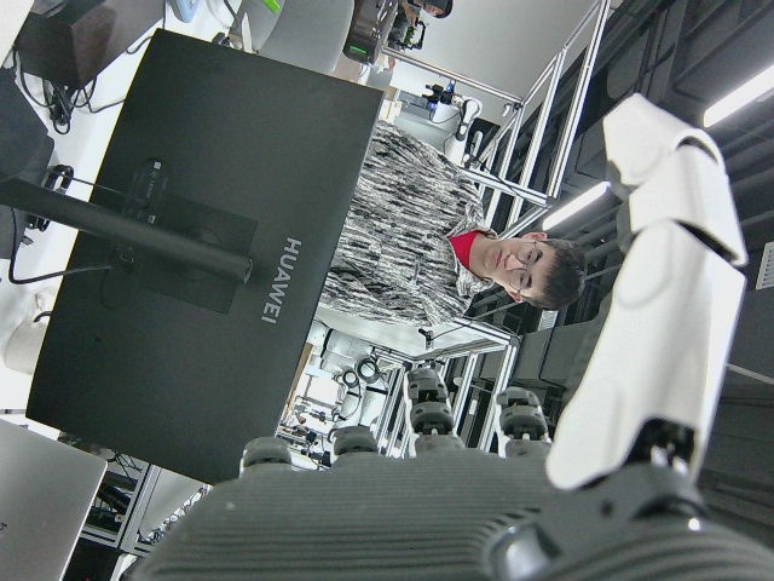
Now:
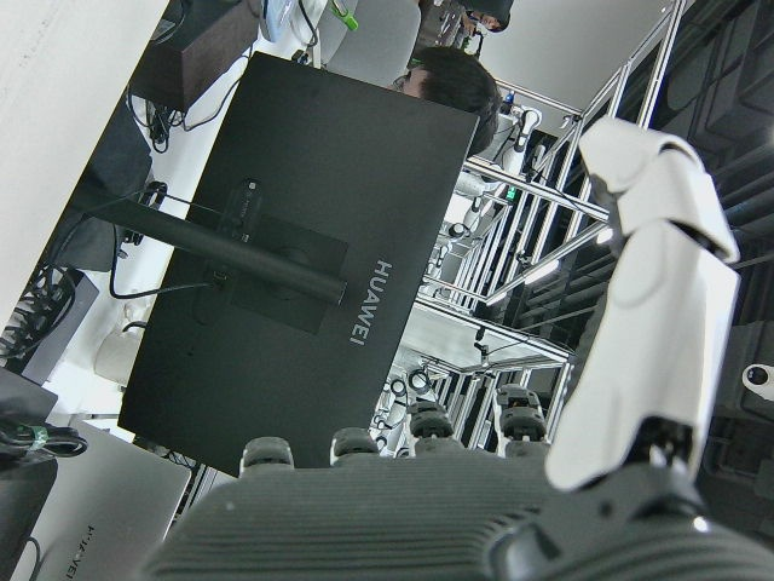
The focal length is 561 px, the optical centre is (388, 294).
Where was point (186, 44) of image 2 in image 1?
[77, 18]
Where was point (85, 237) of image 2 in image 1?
out of view
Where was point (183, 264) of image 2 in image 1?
[86, 247]
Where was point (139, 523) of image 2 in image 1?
[54, 516]
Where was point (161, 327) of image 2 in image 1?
[67, 313]
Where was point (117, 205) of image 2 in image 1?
[8, 184]
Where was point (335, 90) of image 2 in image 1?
[239, 67]
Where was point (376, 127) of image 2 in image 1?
[282, 104]
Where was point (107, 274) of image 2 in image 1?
[7, 260]
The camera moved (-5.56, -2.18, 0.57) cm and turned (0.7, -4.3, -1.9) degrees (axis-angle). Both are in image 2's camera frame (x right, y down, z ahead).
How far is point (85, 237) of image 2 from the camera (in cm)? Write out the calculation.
Match in image 1: out of view, so can't triangulate
Depth ≈ 65.1 cm
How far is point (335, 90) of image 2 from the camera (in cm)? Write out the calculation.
Match in image 1: (239, 67)
Lens distortion: small
Corrected for the turn = (239, 67) rotated by (-0.7, 4.3, 1.9) degrees = (291, 75)
Parallax in x = 291 − 335 = -44 px
Pixels from centre = 291 − 388 = -97 px
Depth = (focal length × move right − pixels from centre × move ahead) / parallax = (561 × (-5.56) − (-97) × 0.57) / (-44) = (-3119.16 − (-55.29)) / (-44) = -3063.87 / (-44) = 69.6 cm
